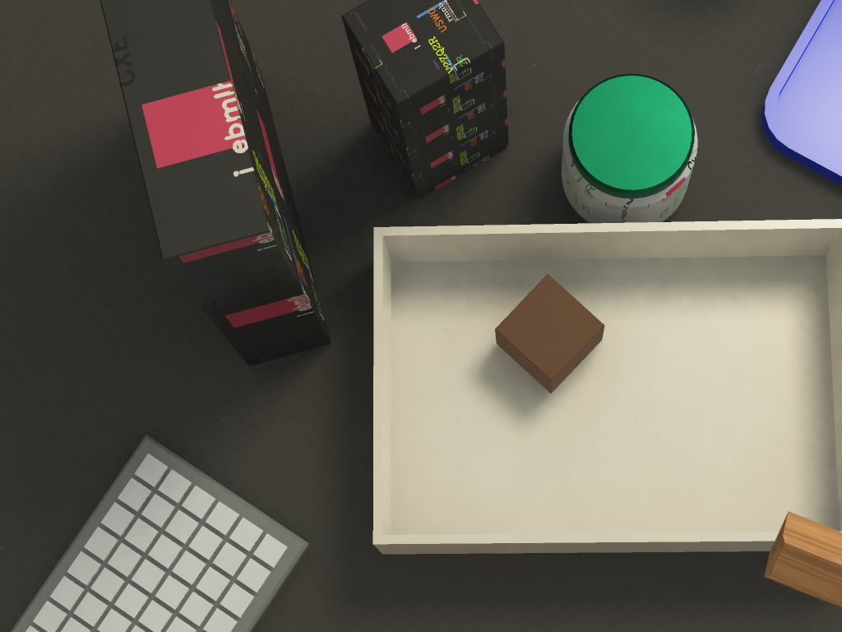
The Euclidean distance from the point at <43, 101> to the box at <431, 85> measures 0.35 m.
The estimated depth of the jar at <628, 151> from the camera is 1.16 m.
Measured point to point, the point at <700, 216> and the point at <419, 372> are 0.21 m apart.
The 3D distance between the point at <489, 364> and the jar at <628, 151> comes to 0.17 m.
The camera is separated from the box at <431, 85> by 1.06 m.
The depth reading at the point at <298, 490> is 1.23 m.
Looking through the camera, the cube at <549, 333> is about 1.18 m away.
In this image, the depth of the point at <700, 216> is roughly 1.25 m.
